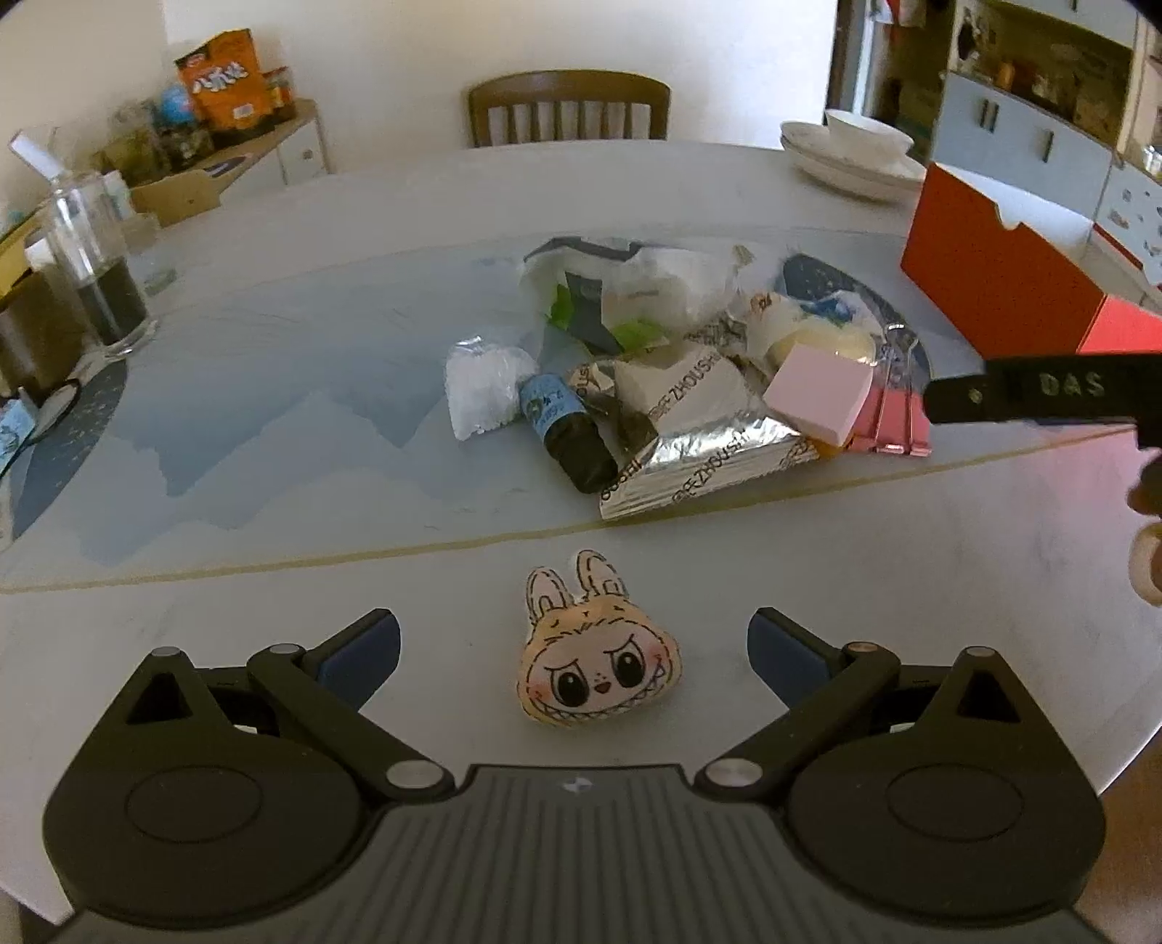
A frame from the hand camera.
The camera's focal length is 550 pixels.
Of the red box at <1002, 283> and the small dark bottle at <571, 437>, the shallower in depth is the small dark bottle.
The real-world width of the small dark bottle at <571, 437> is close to 1 inch.
